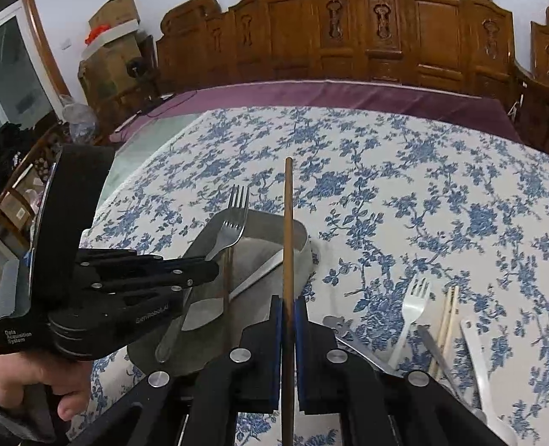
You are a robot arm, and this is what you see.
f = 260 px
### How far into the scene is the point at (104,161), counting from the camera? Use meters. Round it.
About 0.10 m

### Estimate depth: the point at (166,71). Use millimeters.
About 1535 mm

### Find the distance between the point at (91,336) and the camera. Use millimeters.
About 92 mm

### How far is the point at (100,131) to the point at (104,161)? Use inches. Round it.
About 73 in

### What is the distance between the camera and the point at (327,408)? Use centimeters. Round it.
About 6 cm

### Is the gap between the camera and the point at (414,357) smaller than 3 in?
No

